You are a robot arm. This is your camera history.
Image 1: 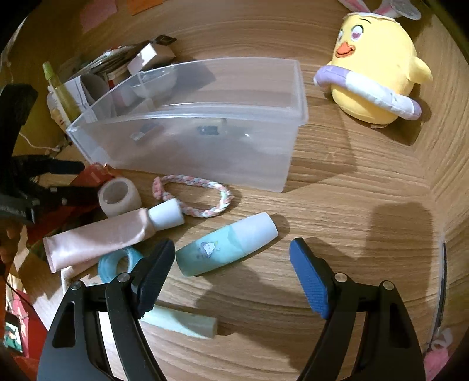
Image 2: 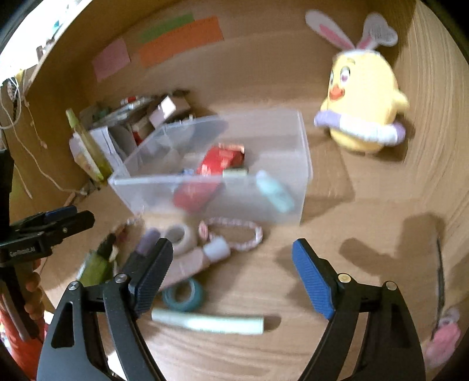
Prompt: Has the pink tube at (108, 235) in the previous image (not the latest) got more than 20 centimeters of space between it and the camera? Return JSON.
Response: {"value": false}

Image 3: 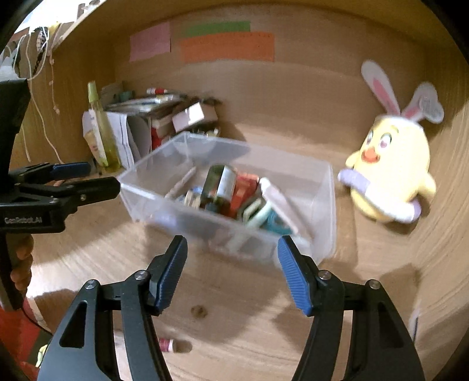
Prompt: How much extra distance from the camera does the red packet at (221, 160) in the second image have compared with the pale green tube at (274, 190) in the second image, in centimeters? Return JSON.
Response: {"value_cm": 11.2}

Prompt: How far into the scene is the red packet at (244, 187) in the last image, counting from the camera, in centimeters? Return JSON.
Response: {"value_cm": 26.5}

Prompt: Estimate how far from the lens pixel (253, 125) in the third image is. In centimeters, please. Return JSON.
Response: {"value_cm": 36.9}

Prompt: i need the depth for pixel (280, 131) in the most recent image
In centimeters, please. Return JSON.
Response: {"value_cm": 35.4}

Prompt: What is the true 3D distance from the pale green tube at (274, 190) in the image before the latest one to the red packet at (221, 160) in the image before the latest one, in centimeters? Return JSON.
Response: {"value_cm": 13.4}

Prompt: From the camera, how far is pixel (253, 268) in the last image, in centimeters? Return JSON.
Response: {"value_cm": 19.5}

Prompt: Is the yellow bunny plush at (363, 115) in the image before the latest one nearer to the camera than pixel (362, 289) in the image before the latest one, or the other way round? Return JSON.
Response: {"value": "pixel (362, 289) in the image before the latest one"}

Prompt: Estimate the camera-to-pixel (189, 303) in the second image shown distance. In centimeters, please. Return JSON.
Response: {"value_cm": 14.1}

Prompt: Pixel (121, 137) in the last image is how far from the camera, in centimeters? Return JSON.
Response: {"value_cm": 30.4}

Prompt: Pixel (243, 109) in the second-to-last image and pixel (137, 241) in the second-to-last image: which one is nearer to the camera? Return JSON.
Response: {"value": "pixel (137, 241) in the second-to-last image"}

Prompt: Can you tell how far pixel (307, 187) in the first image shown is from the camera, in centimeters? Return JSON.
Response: {"value_cm": 14.9}

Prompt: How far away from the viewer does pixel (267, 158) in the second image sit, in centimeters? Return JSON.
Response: {"value_cm": 29.3}

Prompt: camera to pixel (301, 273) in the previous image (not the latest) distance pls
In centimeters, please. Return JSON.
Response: {"value_cm": 9.3}

